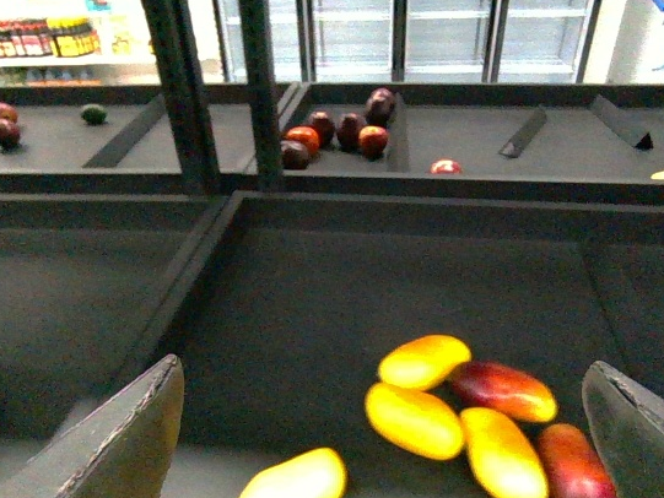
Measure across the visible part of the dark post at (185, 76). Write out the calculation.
Physical size: about 6.7 cm
Edge pixels: (162, 82), (202, 73)
Size in the image = sqrt((202 - 162)^2 + (82 - 73)^2) = 41 px
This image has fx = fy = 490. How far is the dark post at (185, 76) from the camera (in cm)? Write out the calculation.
Distance from the camera = focal length * physical size / size in the image = 490 * 6.7 / 41 = 80.1 cm
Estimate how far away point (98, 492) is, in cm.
7.1
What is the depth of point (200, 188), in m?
0.898
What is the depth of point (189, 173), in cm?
88.6
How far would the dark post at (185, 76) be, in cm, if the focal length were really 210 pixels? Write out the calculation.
Distance from the camera = focal length * physical size / size in the image = 210 * 6.7 / 41 = 34.3 cm
